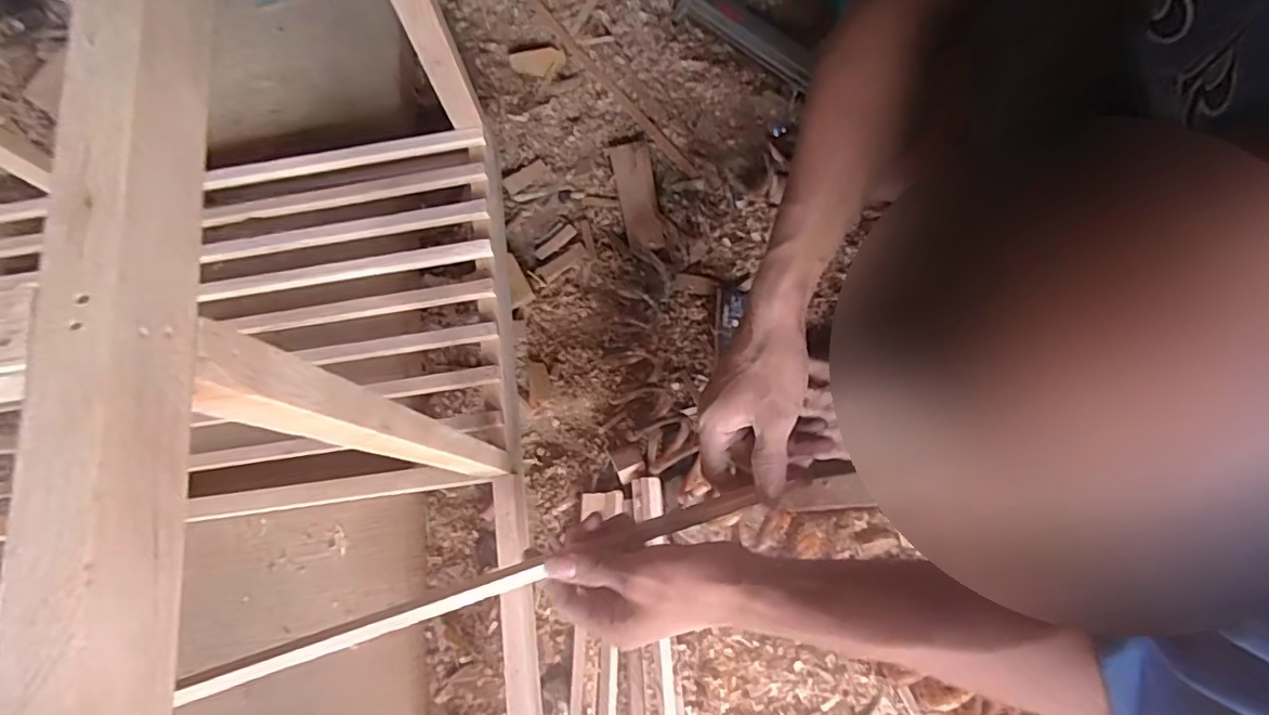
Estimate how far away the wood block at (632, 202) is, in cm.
61.1
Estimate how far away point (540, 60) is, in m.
0.647
